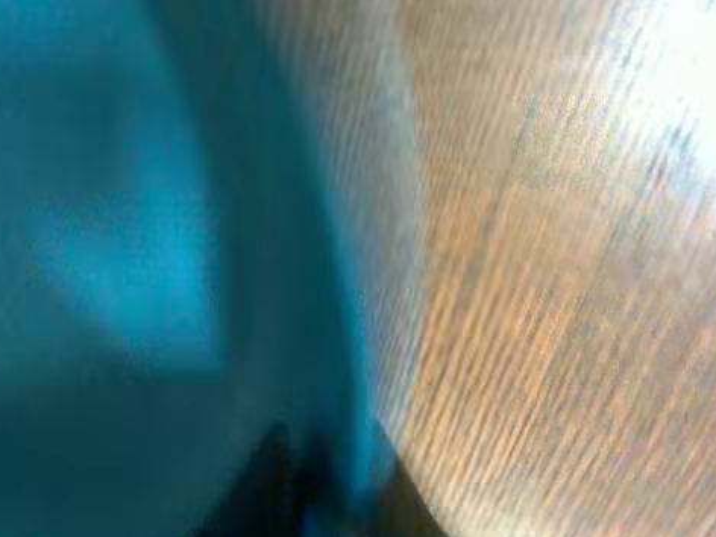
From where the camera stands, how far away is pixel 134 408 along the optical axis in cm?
12.0

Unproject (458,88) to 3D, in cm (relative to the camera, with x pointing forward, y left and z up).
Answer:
(9.6, -1.9, 3.4)

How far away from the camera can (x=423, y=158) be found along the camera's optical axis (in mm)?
100

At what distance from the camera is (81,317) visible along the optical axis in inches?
4.42

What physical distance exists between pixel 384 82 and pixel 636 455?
10.2 centimetres

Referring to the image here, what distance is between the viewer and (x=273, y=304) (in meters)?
0.110

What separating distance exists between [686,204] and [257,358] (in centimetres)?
9.4

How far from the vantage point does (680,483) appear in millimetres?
121

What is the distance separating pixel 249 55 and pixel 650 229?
0.086 m

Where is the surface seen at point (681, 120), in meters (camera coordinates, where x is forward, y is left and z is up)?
(0.096, -0.060, 0.027)

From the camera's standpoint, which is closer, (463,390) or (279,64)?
(279,64)

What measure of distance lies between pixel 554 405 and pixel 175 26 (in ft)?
0.376

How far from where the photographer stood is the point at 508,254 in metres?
0.106

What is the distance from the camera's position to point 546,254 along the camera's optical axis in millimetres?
105

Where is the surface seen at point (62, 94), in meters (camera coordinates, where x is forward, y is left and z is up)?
(0.096, 0.061, 0.036)

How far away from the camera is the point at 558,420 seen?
0.118m

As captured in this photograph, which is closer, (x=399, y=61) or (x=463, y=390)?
(x=399, y=61)

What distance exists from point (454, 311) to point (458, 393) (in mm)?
21

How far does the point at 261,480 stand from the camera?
0.071 meters

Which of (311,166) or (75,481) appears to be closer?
(311,166)

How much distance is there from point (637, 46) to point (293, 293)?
81mm
